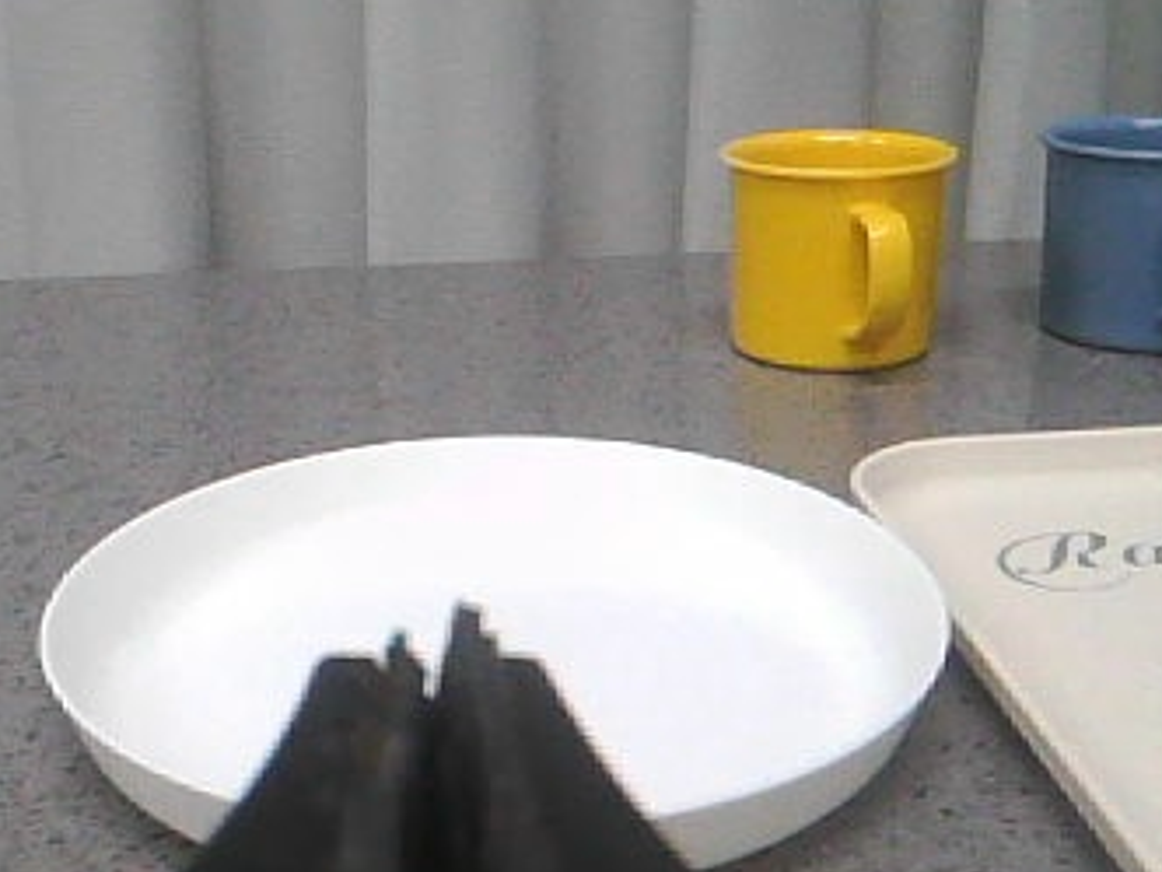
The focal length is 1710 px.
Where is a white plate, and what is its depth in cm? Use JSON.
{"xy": [740, 639], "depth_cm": 37.7}
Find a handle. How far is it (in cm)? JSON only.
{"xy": [890, 246], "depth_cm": 52.4}
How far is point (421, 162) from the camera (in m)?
0.718
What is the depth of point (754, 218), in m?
0.562
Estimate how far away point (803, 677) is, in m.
0.359
